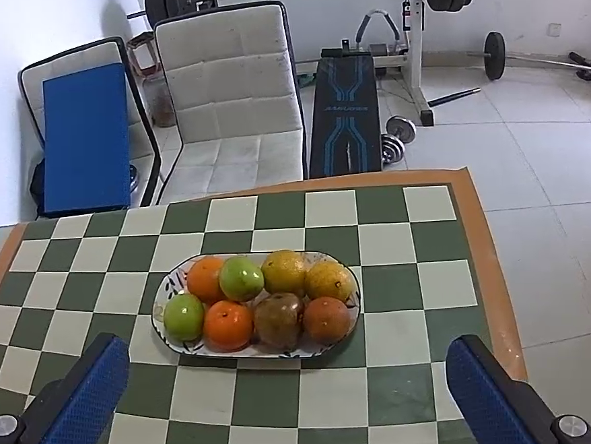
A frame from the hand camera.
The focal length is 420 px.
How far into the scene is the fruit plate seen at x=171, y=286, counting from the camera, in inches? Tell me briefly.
Along the camera's viewing axis, the fruit plate seen at x=171, y=286 is 22.3 in out.
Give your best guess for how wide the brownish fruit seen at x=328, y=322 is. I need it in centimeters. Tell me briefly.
The true width of the brownish fruit seen at x=328, y=322 is 5.3 cm.
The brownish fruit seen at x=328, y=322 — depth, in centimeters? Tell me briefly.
The range from the camera to the brownish fruit seen at x=328, y=322 is 45.1 cm.
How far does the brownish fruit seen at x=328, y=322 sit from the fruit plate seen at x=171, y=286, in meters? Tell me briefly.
Straight-line distance, the fruit plate seen at x=171, y=286 to the brownish fruit seen at x=328, y=322: 0.240 m.
